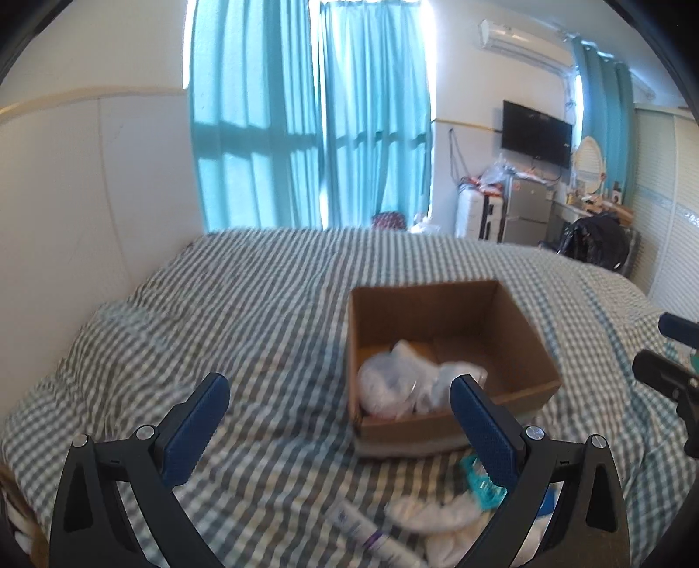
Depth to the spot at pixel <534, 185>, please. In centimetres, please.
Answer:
142.8cm
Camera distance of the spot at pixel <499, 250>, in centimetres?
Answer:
58.3cm
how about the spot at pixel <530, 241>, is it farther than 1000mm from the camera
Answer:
Yes
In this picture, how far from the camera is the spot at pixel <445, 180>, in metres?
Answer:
1.934m
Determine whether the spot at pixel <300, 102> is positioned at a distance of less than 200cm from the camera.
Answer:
Yes
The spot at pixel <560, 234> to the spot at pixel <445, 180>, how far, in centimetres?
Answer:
110.6cm
